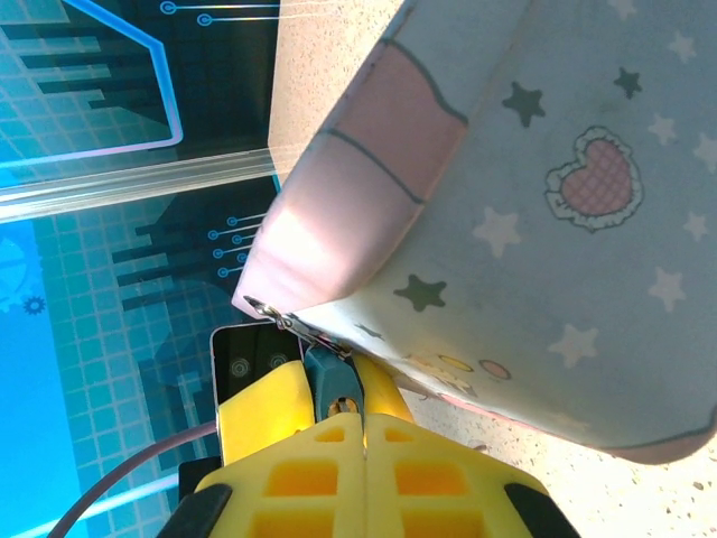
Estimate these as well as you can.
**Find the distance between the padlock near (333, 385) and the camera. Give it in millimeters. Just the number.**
113

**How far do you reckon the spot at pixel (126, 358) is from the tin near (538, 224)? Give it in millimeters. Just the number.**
781

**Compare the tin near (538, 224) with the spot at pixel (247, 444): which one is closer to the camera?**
tin near (538, 224)

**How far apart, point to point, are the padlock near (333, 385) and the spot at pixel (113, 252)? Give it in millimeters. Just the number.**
765

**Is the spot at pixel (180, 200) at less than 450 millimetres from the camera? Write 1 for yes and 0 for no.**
0

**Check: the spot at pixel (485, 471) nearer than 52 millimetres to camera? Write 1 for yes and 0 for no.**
0

